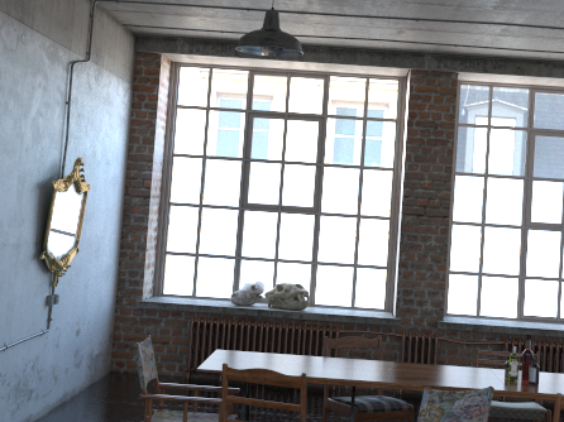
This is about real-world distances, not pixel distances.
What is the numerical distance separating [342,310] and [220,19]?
3959 millimetres

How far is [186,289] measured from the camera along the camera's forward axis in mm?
13857

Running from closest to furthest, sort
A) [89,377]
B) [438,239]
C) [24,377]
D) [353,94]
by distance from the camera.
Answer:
[24,377], [89,377], [438,239], [353,94]

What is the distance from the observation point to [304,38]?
12.4m

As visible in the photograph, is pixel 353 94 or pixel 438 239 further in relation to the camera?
pixel 353 94

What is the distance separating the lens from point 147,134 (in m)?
13.1

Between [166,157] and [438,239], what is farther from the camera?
[166,157]

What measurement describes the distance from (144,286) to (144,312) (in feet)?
1.02

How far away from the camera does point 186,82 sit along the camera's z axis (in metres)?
13.9

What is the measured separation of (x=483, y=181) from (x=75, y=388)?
580 centimetres

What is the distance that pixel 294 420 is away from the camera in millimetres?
10820

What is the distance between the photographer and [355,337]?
9289 millimetres

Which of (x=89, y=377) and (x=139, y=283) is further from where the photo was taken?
(x=139, y=283)

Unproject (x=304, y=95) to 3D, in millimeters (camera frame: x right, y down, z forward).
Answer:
(274, -1428, 13767)

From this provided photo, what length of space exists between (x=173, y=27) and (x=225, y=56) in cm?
91

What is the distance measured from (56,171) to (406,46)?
14.3 ft

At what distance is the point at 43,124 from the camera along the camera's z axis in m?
9.58

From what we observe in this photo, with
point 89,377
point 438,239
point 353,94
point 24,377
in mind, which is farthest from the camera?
point 353,94

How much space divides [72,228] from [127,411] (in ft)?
5.91

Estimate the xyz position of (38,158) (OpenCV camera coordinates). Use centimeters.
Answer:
(-204, -45, 952)

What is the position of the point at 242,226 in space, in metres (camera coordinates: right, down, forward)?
(-0.48, 0.19, 13.80)

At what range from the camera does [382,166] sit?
44.9 feet

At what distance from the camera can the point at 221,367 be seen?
774 centimetres
